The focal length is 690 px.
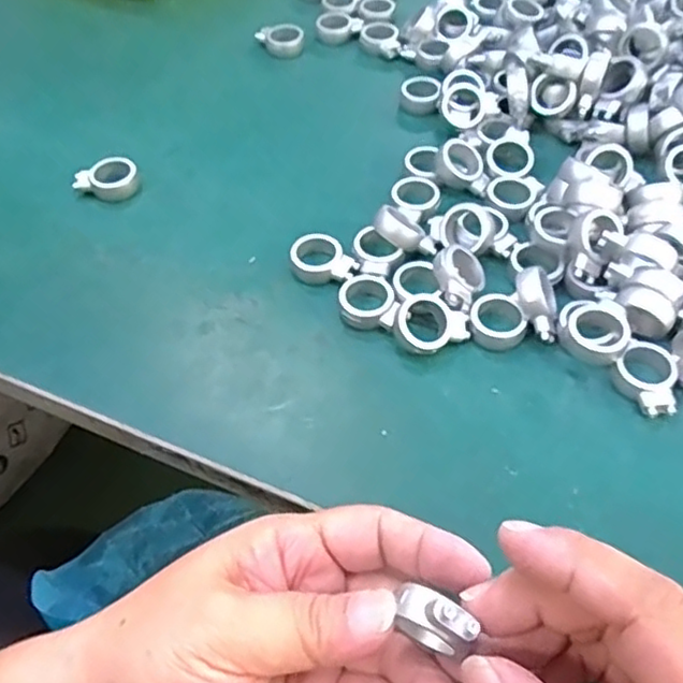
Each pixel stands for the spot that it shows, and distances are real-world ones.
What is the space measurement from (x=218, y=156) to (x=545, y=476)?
0.258 metres

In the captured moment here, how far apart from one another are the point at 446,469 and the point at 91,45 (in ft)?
1.286

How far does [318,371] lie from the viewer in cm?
30.7

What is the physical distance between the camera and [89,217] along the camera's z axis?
36.7cm

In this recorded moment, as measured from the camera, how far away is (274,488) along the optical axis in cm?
27.2

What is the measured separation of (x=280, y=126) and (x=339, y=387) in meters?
0.194

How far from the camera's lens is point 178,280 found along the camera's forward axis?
337 millimetres

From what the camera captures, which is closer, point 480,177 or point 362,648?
point 362,648

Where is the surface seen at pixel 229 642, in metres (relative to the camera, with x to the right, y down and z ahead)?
(-0.032, 0.086, 0.195)

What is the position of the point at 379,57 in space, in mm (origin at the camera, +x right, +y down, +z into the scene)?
(25, -188, 456)

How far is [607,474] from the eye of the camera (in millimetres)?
270

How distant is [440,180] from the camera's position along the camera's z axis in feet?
1.216

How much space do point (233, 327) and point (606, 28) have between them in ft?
0.921

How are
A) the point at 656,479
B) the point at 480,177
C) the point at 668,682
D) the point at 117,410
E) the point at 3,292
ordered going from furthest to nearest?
the point at 480,177
the point at 3,292
the point at 117,410
the point at 656,479
the point at 668,682

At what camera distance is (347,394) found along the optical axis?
0.298 metres

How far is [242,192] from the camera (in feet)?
1.252

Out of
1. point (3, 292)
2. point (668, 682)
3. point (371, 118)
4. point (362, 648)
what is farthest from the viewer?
point (371, 118)

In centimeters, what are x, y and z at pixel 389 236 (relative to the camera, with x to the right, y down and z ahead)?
(2.3, -5.1, 33.3)

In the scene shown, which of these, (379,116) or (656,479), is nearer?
(656,479)

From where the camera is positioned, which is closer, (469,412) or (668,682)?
(668,682)

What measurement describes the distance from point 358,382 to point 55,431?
0.834 m

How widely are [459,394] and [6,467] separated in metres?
0.828

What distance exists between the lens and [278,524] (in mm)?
232
